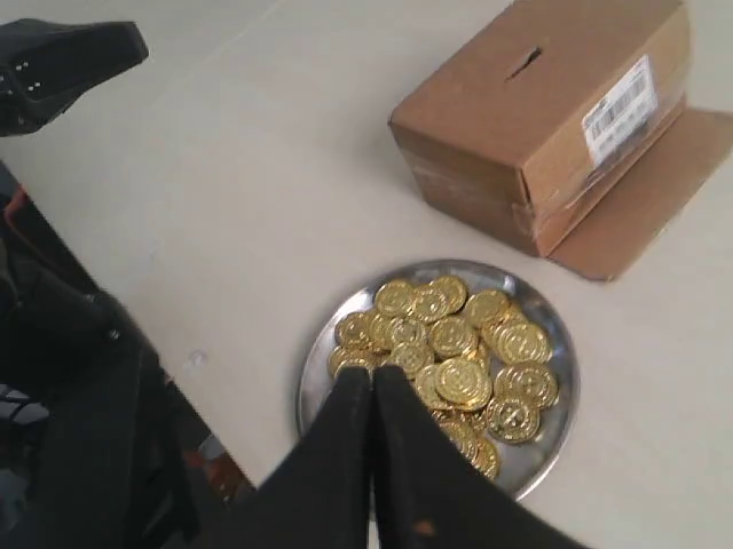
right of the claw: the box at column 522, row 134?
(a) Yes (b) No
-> a
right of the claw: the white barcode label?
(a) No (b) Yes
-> b
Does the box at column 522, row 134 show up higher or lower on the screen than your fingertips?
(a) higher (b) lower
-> a
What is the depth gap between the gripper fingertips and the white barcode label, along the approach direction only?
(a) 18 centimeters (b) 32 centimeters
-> b
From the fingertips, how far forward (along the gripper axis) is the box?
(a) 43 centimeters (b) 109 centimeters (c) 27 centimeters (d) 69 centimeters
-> c
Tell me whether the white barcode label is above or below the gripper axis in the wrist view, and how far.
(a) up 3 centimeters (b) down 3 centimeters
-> a
